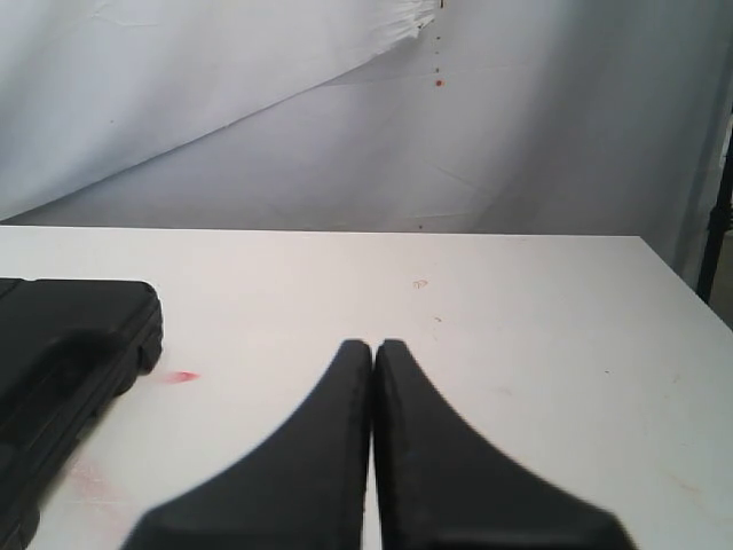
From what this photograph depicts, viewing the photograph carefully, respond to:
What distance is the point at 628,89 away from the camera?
0.90 m

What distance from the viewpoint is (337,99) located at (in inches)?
35.69

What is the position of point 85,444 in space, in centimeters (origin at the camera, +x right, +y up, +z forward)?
(-19.2, -13.1, 39.0)

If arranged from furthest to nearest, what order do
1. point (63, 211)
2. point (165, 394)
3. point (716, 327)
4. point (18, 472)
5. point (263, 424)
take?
1. point (63, 211)
2. point (716, 327)
3. point (165, 394)
4. point (263, 424)
5. point (18, 472)

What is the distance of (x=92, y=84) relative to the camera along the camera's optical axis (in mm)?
894

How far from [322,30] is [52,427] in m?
0.69

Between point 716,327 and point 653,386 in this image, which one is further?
point 716,327

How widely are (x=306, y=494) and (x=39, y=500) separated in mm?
368

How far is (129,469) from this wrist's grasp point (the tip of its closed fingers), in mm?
313

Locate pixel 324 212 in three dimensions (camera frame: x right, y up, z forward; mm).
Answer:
(-71, 70, 989)

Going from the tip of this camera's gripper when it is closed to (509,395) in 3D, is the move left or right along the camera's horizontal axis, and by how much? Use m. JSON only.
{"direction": "right", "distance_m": 0.109}

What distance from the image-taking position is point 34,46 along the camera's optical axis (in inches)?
34.24

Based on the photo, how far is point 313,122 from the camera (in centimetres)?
92.1

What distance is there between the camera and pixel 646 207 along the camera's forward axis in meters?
0.98

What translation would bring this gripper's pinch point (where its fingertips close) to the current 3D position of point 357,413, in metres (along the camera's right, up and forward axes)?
(-0.003, 0.010, -0.035)

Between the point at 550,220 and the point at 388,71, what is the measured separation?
0.38 metres

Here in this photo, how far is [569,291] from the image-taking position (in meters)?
0.58

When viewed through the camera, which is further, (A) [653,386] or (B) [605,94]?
(B) [605,94]

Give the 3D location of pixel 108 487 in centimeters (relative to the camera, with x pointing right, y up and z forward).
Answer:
(-16.1, -14.7, 35.7)

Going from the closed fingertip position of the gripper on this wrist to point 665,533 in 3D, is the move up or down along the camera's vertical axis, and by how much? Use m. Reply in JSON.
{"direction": "down", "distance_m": 0.129}

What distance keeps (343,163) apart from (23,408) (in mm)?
664

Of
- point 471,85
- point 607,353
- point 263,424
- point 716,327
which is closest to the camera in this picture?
point 263,424

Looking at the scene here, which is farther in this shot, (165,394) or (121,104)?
(121,104)

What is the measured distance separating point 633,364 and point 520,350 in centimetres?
9.0

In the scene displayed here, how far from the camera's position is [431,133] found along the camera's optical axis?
929mm

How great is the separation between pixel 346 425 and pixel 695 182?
3.432ft

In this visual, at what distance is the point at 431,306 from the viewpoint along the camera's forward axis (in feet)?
1.81
